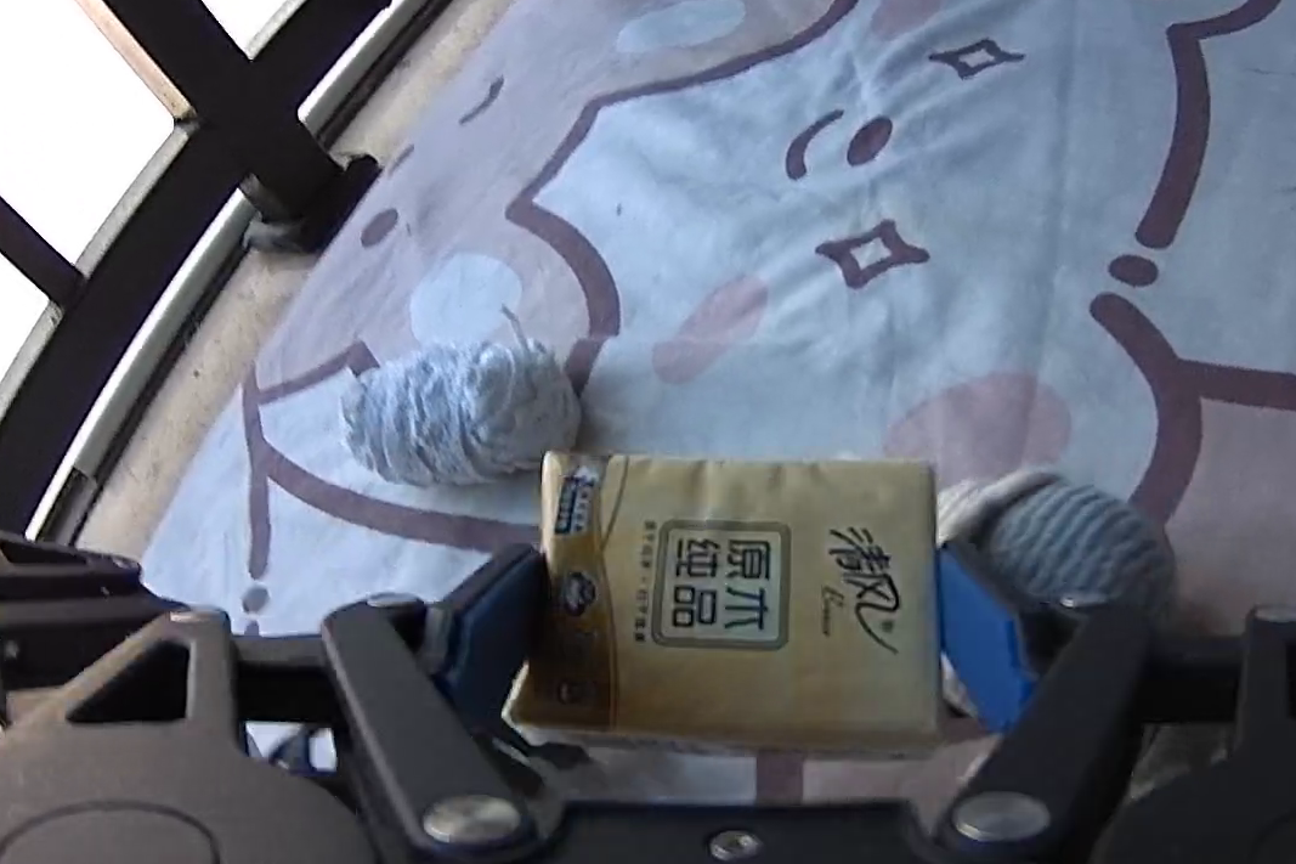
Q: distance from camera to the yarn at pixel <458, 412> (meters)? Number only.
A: 0.259
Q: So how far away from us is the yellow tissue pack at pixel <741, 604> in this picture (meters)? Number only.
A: 0.130
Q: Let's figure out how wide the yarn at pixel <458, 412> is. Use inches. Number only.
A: 1.7
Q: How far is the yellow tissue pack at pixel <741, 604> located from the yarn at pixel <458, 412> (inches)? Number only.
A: 6.1
